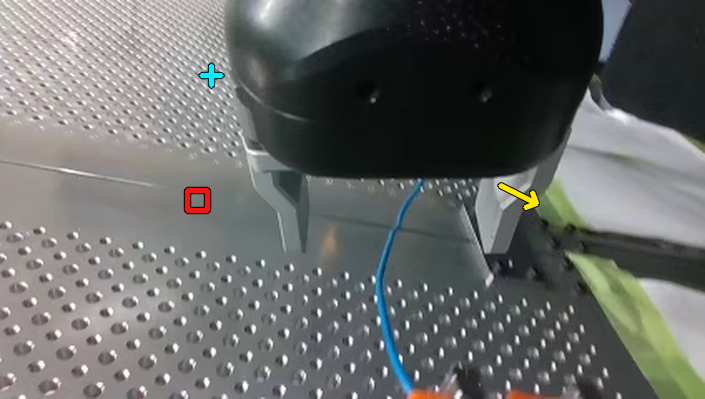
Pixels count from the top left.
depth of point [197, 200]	0.388 m
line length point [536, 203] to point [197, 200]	0.336 m
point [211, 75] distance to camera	0.579 m
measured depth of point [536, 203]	0.524 m
